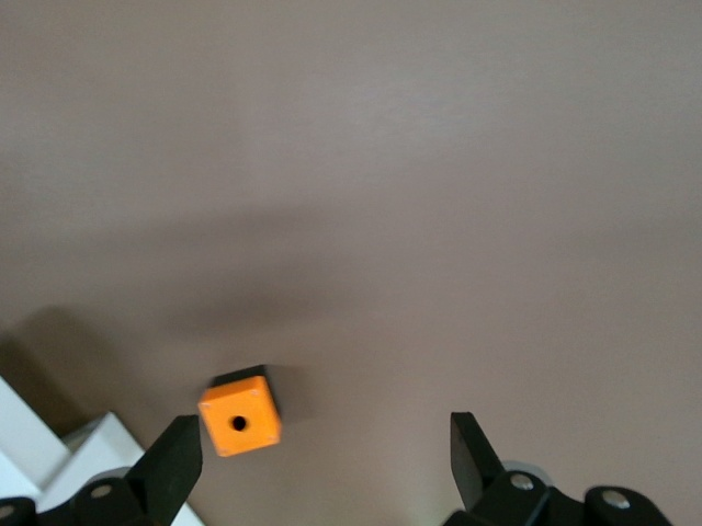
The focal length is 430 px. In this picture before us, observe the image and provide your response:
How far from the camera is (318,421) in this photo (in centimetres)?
57.7

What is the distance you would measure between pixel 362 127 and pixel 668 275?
17.67 inches

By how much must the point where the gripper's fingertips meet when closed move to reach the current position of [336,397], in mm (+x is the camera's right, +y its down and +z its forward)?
(-13, 118, 406)

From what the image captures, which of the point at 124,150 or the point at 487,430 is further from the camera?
the point at 487,430

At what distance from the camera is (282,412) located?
570mm

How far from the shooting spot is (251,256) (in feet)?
1.689

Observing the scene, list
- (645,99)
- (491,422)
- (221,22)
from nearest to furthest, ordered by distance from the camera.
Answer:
(221,22)
(645,99)
(491,422)

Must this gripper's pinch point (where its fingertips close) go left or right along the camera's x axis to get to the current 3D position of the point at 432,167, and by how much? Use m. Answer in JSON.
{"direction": "right", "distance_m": 0.105}

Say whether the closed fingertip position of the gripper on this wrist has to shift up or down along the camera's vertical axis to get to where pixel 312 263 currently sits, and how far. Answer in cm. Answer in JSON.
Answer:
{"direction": "up", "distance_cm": 6.1}

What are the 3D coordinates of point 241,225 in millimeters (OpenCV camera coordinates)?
(-133, -47, 505)

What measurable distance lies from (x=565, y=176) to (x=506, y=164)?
78mm

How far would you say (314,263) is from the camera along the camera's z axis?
0.522 metres

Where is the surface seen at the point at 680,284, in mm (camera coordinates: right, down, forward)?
(438, 26, 563)

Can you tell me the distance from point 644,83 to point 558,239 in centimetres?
20.3

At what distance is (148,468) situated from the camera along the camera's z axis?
114 mm

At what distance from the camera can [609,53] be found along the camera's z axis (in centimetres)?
48.4

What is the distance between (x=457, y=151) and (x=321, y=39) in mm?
198

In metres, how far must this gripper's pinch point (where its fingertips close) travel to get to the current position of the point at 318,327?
0.381

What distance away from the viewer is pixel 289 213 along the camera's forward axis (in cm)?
50.5

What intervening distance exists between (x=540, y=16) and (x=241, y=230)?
0.417 meters

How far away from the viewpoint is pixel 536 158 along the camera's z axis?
1.668 feet

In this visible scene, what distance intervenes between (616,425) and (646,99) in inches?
17.62

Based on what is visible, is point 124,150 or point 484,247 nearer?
point 124,150

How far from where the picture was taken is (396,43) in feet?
1.530

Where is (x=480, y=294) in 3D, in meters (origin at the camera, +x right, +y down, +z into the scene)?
(0.164, 0.038, 0.547)

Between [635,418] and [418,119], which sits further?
[635,418]

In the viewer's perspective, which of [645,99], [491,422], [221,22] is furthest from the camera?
[491,422]
